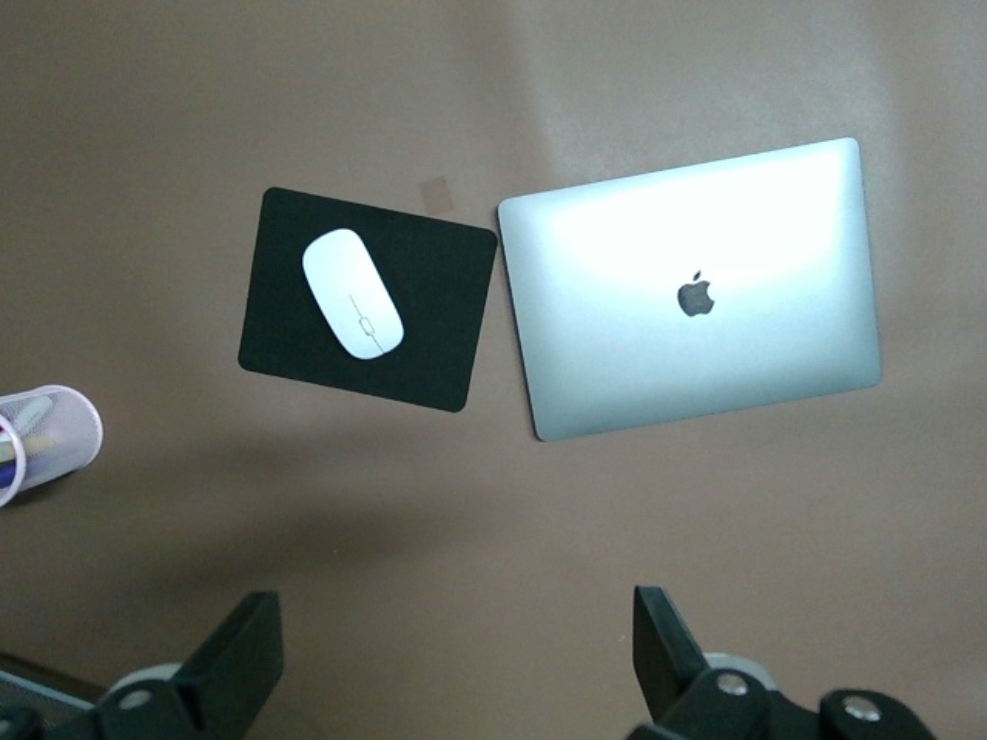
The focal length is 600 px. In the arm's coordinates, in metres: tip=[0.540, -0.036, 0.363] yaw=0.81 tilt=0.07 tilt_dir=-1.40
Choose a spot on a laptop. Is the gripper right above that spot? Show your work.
Laptop: pixel (700, 289)
Spot straight below the gripper: (503, 388)
Gap right in the picture ≈ 0.170 m
Gap up in the picture ≈ 0.084 m
Picture right, in the arm's axes = (cos(yaw), sin(yaw)) = (cos(0.81), sin(0.81)) = (0.689, 0.724)
Picture up, in the arm's axes = (-sin(yaw), cos(yaw)) = (-0.724, 0.689)
Move = gap right * picture right + gap up * picture up = 0.170 * (0.689, 0.724) + 0.084 * (-0.724, 0.689) = (0.056, 0.181) m
New position = tip + move = (0.540, -0.036) + (0.056, 0.181) = (0.596, 0.145) m
Length of the move = sqrt(0.056^2 + 0.181^2) = 0.189 m
Lined up (within 0.02 m)? 0.189 >= 0.02, so no
